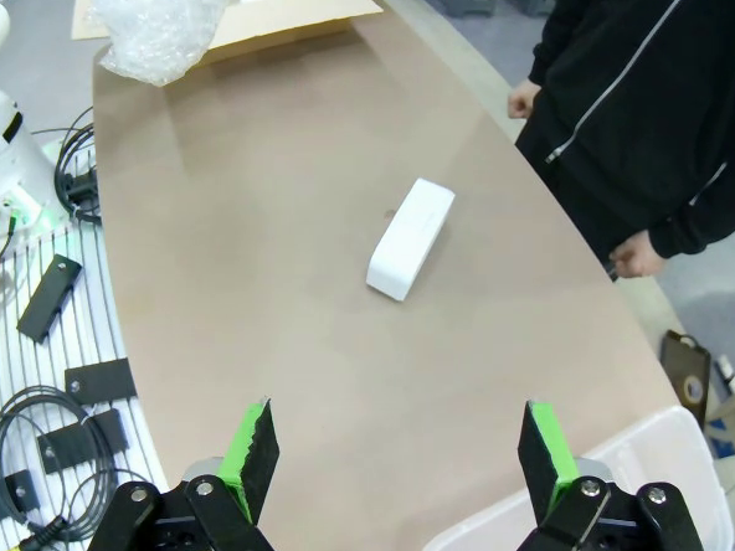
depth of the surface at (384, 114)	0.652 m.
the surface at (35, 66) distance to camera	1.959 m.
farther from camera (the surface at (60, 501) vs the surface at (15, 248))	The surface at (15, 248).
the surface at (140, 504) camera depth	0.083 m.
